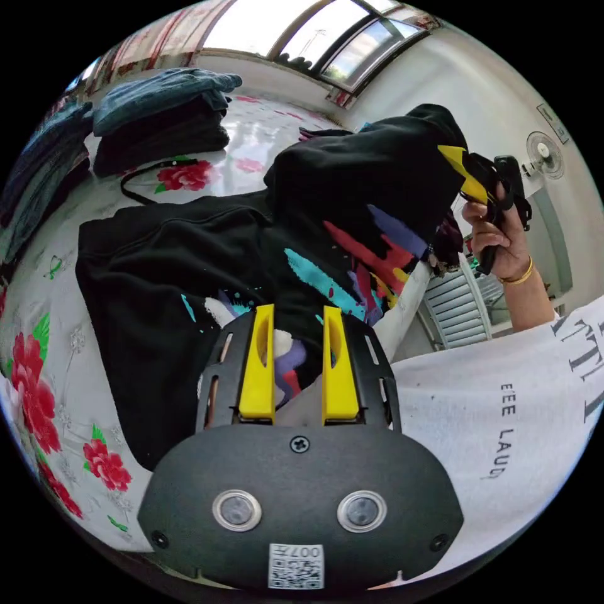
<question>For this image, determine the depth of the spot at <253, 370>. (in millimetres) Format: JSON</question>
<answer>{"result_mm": 76}</answer>
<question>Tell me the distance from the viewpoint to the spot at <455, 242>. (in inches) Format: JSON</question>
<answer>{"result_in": 21.2}</answer>
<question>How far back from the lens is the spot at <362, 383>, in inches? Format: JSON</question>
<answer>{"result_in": 2.8}</answer>
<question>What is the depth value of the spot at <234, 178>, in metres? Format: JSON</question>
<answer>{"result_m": 0.326}</answer>
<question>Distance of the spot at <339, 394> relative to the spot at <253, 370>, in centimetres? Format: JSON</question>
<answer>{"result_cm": 4.0}</answer>
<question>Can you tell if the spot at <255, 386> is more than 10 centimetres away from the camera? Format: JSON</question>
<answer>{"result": false}</answer>
